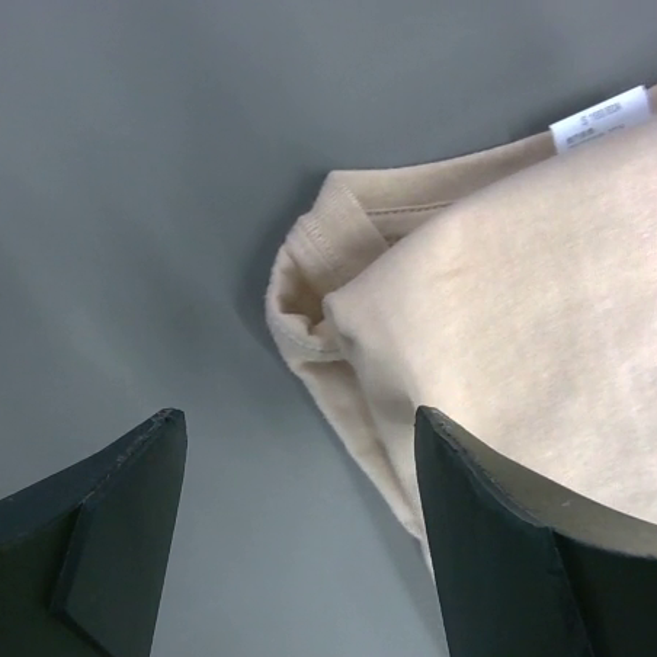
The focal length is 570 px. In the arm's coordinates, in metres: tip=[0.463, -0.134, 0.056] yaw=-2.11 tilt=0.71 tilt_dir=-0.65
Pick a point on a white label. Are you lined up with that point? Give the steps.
White label: at (599, 117)
Going straight down, the gripper lands at: (288, 390)
Offset right in the picture ≈ 0.090 m
Offset up in the picture ≈ 0.082 m
Picture right, in the arm's axes = (cos(yaw), sin(yaw)) = (cos(-2.11), sin(-2.11)) = (-0.513, -0.858)
Picture up, in the arm's axes = (-sin(yaw), cos(yaw)) = (0.858, -0.513)
Move = offset right · picture right + offset up · picture up = 0.090 · (-0.513, -0.858) + 0.082 · (0.858, -0.513) = (0.024, -0.119) m
New position = tip + move = (0.463, -0.134) + (0.024, -0.119) = (0.487, -0.253) m
Distance to move = √(0.024² + (-0.119)²) = 0.121 m
Lined up (within 0.02 m)? 0.121 ≥ 0.02, so no
